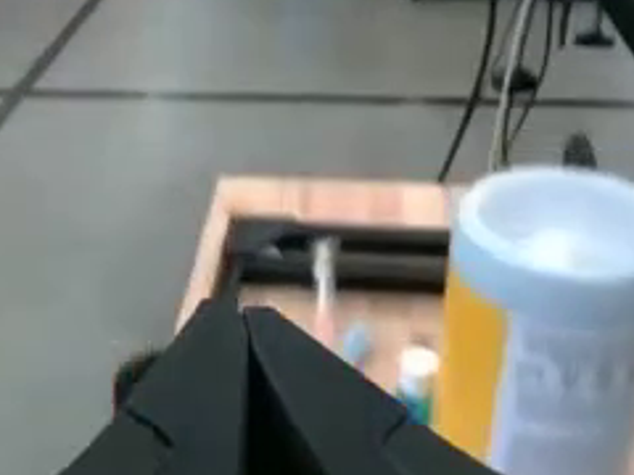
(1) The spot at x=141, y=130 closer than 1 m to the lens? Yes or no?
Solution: no
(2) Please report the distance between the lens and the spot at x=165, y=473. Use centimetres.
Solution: Its depth is about 6.4 cm.
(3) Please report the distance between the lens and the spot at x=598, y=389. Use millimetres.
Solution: Maybe 440 mm.
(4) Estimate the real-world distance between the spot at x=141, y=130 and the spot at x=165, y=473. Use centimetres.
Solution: About 281.7 cm, straight-line.
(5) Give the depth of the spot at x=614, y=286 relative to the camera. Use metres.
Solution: Looks like 0.410 m.
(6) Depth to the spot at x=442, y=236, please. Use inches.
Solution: About 30.9 in.
